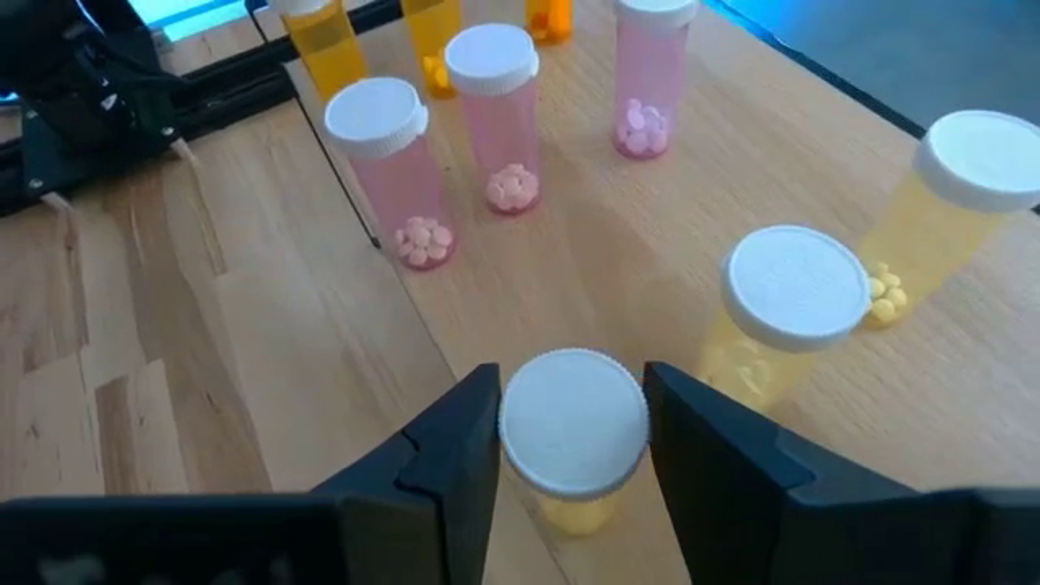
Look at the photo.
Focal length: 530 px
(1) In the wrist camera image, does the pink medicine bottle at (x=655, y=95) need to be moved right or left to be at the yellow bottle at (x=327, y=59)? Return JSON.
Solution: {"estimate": "left"}
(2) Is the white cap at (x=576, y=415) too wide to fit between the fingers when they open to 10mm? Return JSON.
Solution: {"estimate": true}
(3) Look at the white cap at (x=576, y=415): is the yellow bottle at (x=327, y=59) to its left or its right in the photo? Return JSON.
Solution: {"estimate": "left"}
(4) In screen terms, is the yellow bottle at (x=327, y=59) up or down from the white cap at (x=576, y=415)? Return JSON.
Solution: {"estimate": "up"}
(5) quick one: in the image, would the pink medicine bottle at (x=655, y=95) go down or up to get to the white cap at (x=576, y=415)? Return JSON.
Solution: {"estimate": "down"}
